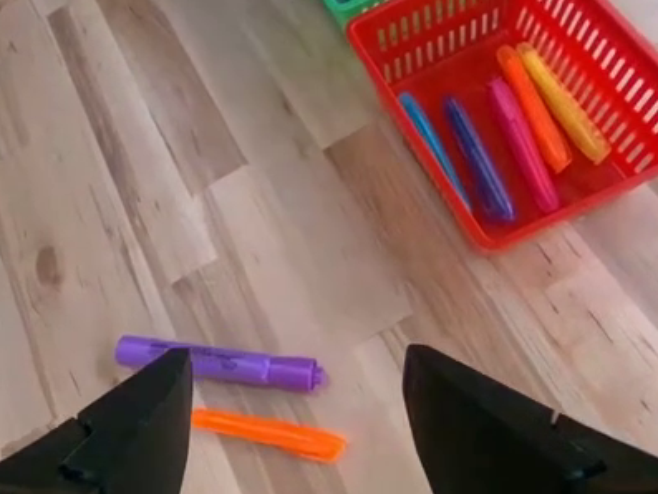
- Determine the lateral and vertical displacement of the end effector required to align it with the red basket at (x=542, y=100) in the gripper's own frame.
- right by 15.3 centimetres, up by 4.2 centimetres
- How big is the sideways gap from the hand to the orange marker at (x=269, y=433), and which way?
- left by 0.2 centimetres
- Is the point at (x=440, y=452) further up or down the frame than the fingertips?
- down
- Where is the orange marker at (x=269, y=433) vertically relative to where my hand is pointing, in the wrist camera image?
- down by 12.2 centimetres
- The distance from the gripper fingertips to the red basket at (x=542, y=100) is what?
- 27.4 centimetres
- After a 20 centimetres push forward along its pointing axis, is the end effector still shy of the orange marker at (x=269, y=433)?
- no
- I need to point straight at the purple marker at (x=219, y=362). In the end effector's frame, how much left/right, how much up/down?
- left by 3.0 centimetres, down by 9.5 centimetres
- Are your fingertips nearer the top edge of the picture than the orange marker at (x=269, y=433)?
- yes
